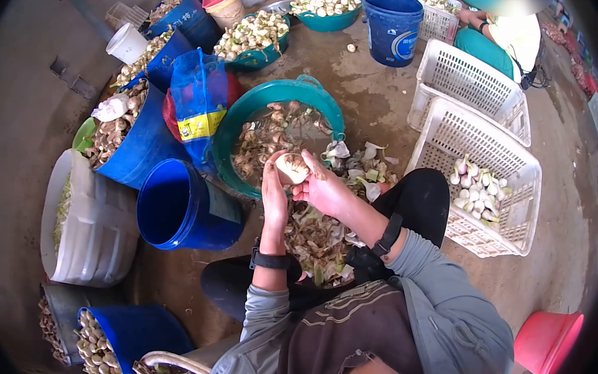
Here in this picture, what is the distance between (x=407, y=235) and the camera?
0.324 meters

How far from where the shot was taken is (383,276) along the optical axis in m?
0.354

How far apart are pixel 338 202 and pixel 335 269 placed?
0.462 meters

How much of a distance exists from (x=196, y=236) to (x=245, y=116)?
23.56 inches

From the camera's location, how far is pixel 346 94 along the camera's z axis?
1.040 meters

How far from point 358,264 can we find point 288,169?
0.208 metres

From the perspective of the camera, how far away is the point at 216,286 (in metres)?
0.427

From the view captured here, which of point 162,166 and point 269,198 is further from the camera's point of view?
point 162,166

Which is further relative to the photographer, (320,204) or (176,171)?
(176,171)

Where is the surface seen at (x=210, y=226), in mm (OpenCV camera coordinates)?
(-311, 140, 708)

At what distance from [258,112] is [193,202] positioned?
58.8cm

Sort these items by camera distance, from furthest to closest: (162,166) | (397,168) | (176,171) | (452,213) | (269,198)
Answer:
(397,168) > (176,171) > (162,166) > (452,213) > (269,198)

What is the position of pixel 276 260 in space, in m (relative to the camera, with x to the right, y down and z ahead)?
(-0.037, 0.128, 0.359)

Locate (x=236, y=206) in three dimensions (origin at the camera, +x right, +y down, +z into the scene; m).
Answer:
(-0.268, 0.086, 0.897)

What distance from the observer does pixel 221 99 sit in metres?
0.886

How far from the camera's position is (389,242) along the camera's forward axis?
12.66 inches

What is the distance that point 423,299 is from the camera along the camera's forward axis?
0.197 metres

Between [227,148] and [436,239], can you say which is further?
[227,148]

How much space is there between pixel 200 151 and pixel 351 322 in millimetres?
1006

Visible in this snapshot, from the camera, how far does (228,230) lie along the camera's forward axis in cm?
84.1

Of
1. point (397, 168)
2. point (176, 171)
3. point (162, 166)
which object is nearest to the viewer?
point (162, 166)

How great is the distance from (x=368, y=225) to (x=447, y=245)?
64.0 centimetres

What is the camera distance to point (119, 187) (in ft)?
2.993
